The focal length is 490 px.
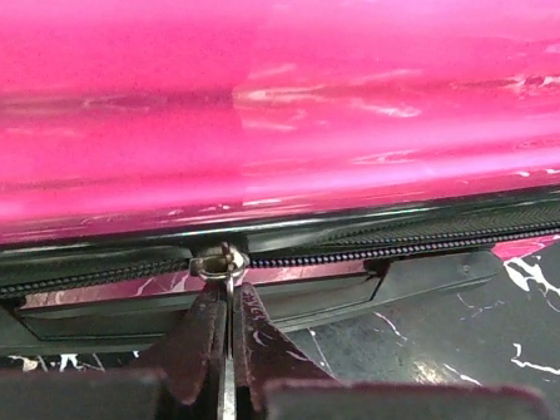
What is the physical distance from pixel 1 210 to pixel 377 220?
0.089 metres

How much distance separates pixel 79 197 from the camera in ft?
0.318

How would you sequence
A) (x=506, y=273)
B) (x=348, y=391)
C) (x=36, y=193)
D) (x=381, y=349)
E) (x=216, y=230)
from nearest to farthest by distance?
(x=348, y=391), (x=36, y=193), (x=216, y=230), (x=381, y=349), (x=506, y=273)

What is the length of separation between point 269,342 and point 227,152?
4.0 centimetres

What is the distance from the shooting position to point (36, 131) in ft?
0.284

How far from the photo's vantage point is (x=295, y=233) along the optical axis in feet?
0.404

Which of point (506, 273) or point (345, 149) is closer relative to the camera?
point (345, 149)

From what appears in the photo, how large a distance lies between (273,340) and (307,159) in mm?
39

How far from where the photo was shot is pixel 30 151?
88mm

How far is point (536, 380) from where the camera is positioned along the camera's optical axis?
262mm

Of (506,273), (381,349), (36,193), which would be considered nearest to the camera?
(36,193)

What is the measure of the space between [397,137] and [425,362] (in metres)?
0.175

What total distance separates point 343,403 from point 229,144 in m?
0.069

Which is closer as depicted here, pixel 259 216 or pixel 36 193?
pixel 36 193

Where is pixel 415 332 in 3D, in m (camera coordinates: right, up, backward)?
(0.069, -0.064, -0.256)

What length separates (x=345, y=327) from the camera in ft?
0.814

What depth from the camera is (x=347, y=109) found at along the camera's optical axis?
0.103 meters

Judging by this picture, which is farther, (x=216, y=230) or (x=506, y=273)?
(x=506, y=273)

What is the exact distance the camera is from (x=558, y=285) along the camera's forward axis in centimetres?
28.9

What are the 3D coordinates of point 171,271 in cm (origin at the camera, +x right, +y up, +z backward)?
(-2.7, -1.5, -11.8)

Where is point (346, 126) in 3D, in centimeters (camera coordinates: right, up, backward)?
(1.4, 1.8, -10.5)

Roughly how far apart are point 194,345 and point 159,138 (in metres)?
0.042

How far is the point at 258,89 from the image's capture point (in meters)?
0.095
